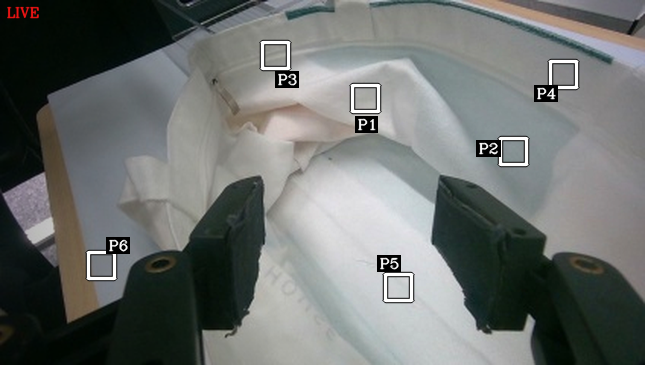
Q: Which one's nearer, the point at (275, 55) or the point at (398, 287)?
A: The nearer one is the point at (398, 287).
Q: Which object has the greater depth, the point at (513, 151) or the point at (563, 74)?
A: The more distant is the point at (513, 151).
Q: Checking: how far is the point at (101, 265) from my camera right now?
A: The point at (101, 265) sits about 25.8 centimetres away.
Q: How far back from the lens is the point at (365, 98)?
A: I'd say 23.5 centimetres.
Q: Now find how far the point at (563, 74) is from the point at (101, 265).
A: 32.5 centimetres or so.
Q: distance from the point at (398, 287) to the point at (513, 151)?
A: About 10.9 centimetres.
